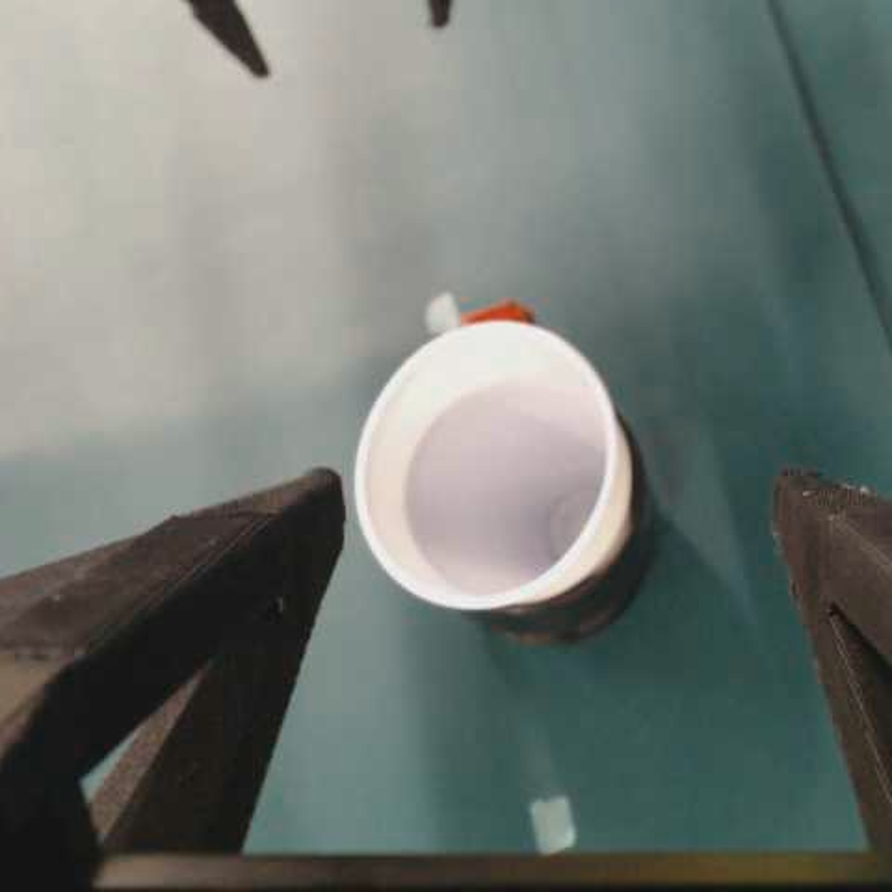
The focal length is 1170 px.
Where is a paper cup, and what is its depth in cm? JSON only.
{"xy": [495, 456], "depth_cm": 36.8}
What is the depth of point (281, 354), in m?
0.44
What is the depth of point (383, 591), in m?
0.40
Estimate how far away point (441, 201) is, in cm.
45.0
